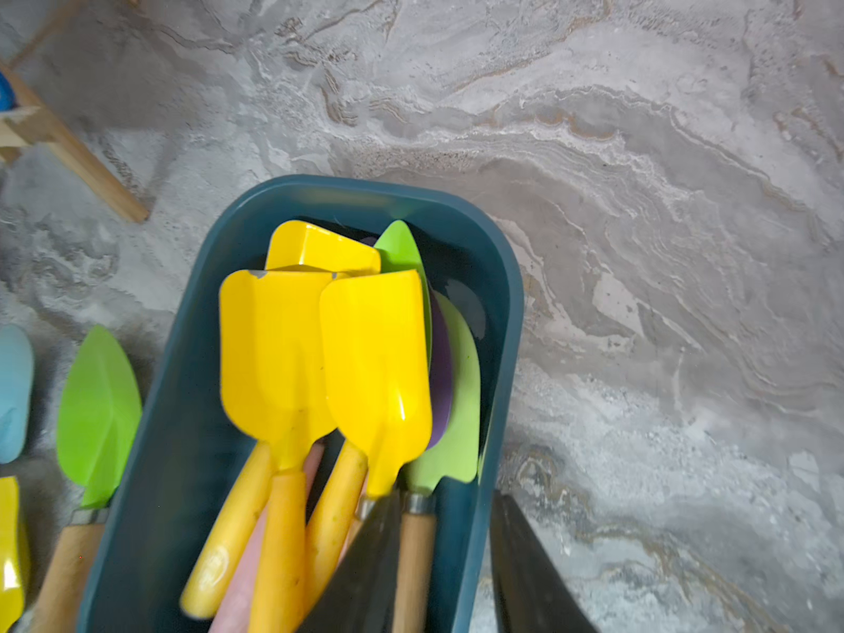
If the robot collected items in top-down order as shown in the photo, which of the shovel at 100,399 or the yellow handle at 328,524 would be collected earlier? the shovel
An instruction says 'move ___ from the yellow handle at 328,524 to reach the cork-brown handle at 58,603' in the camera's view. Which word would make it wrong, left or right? right
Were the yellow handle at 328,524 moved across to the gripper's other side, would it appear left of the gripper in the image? no
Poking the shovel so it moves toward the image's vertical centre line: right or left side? left
